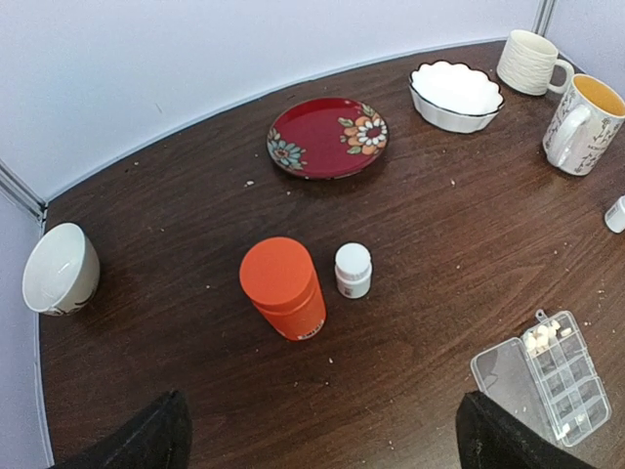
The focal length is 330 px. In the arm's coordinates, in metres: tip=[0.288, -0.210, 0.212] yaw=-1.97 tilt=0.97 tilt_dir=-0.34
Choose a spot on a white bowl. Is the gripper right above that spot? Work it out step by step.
White bowl: pixel (62, 273)
Spot straight below the gripper: (343, 420)
Gap right in the picture ~ -0.354 m
Gap up in the picture ~ 0.136 m
Picture right, in the arm's axes = (cos(yaw), sin(yaw)) = (cos(-1.97), sin(-1.97)) = (-0.389, -0.921)
Picture up, in the arm's axes = (-sin(yaw), cos(yaw)) = (0.921, -0.389)
Move = gap right * picture right + gap up * picture up = -0.354 * (-0.389, -0.921) + 0.136 * (0.921, -0.389) = (0.263, 0.273) m
Target = tip + move = (0.288, -0.210) + (0.263, 0.273) = (0.551, 0.063) m
Distance to move = sqrt(0.263**2 + 0.273**2) = 0.379 m
Lined up (within 0.02 m)? 0.379 >= 0.02, so no
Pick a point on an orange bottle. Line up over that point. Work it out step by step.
Orange bottle: pixel (278, 277)
Spot straight below the gripper: (343, 420)
Gap right in the picture ~ -0.038 m
Gap up in the picture ~ 0.090 m
Picture right, in the arm's axes = (cos(yaw), sin(yaw)) = (cos(-1.97), sin(-1.97)) = (-0.389, -0.921)
Picture up, in the arm's axes = (-sin(yaw), cos(yaw)) = (0.921, -0.389)
Move = gap right * picture right + gap up * picture up = -0.038 * (-0.389, -0.921) + 0.090 * (0.921, -0.389) = (0.098, 0.000) m
Target = tip + move = (0.288, -0.210) + (0.098, 0.000) = (0.386, -0.210) m
Distance to move = sqrt(0.098**2 + 0.000**2) = 0.098 m
Lined up before moving (within 0.02 m)? 0.098 >= 0.02, so no
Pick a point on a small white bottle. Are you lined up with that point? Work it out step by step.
Small white bottle: pixel (353, 261)
Spot straight below the gripper: (343, 420)
Gap right in the picture ~ 0.012 m
Gap up in the picture ~ 0.127 m
Picture right, in the arm's axes = (cos(yaw), sin(yaw)) = (cos(-1.97), sin(-1.97)) = (-0.389, -0.921)
Picture up, in the arm's axes = (-sin(yaw), cos(yaw)) = (0.921, -0.389)
Move = gap right * picture right + gap up * picture up = 0.012 * (-0.389, -0.921) + 0.127 * (0.921, -0.389) = (0.112, -0.060) m
Target = tip + move = (0.288, -0.210) + (0.112, -0.060) = (0.400, -0.270) m
Distance to move = sqrt(0.112**2 + (-0.060)**2) = 0.127 m
Lined up (within 0.02 m)? 0.127 >= 0.02, so no
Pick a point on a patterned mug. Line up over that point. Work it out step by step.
Patterned mug: pixel (589, 116)
Spot straight below the gripper: (343, 420)
Gap right in the picture ~ 0.308 m
Gap up in the picture ~ 0.271 m
Picture right, in the arm's axes = (cos(yaw), sin(yaw)) = (cos(-1.97), sin(-1.97)) = (-0.389, -0.921)
Picture up, in the arm's axes = (-sin(yaw), cos(yaw)) = (0.921, -0.389)
Move = gap right * picture right + gap up * picture up = 0.308 * (-0.389, -0.921) + 0.271 * (0.921, -0.389) = (0.130, -0.389) m
Target = tip + move = (0.288, -0.210) + (0.130, -0.389) = (0.418, -0.599) m
Distance to move = sqrt(0.130**2 + (-0.389)**2) = 0.410 m
Lined up before moving (within 0.02 m)? 0.410 >= 0.02, so no
